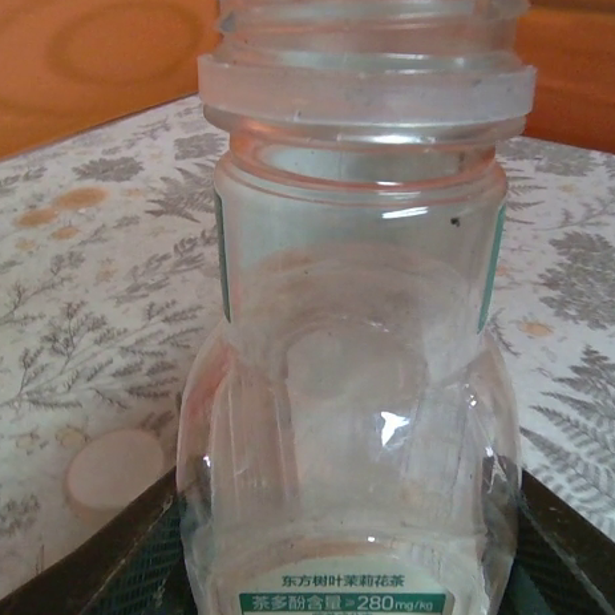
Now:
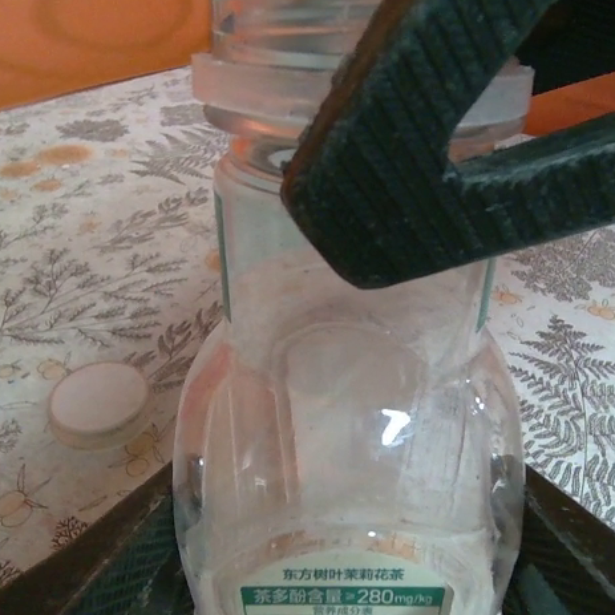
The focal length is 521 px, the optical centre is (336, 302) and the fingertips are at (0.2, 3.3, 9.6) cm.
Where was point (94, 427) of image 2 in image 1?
[112, 502]
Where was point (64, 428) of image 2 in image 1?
[82, 505]
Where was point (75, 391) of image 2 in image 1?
[92, 462]
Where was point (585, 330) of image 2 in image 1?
out of view
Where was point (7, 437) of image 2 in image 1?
[26, 515]
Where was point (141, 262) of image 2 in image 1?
[157, 311]
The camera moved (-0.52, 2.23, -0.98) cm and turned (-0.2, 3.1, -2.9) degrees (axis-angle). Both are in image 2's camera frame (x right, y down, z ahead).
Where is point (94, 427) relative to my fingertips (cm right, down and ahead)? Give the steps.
Same point in image 1: (112, 502)
Lens distortion: small
With the camera's turn undone = (112, 502) rotated by (0.2, -3.1, 2.9) degrees = (68, 492)
Shift in y = 492 - 427 = 65 px
Pixels from centre = 492 - 302 = 190 px
Depth = (focal length * move down - pixels from centre * move ahead) / shift = (521 * 2.23 - 190 * (-0.98)) / 65 = (1161.83 - (-186.2)) / 65 = 1348.03 / 65 = 20.7 cm
Right of the camera = (x - centre x) * depth / focal length = (94 - 336) * 20.7 / 521 = -9.6 cm
Down from the camera = (y - centre y) * depth / focal length = (427 - 302) * 20.7 / 521 = 5.0 cm
Offset = (right, down, depth) - fingertips = (-9.6, 5.0, 20.7) - (0.2, 3.3, 9.6) = (-9.8, 1.7, 11.1) cm
Between the fingers? no
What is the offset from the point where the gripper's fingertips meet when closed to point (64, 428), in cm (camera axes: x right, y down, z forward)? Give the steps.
Same point in image 1: (82, 505)
Lens distortion: small
With the camera's turn undone = (82, 505) rotated by (0.2, -3.1, 2.9) degrees = (36, 495)
Shift in y = 495 - 428 = 67 px
Pixels from centre = 495 - 302 = 193 px
Depth = (focal length * move down - pixels from centre * move ahead) / shift = (521 * 2.23 - 193 * (-0.98)) / 67 = (1161.83 - (-189.14)) / 67 = 1350.97 / 67 = 20.2 cm
Right of the camera = (x - centre x) * depth / focal length = (64 - 336) * 20.2 / 521 = -10.5 cm
Down from the camera = (y - centre y) * depth / focal length = (428 - 302) * 20.2 / 521 = 4.9 cm
Offset = (right, down, depth) - fingertips = (-10.5, 4.9, 20.2) - (0.2, 3.3, 9.6) = (-10.7, 1.6, 10.6) cm
Between the fingers? no
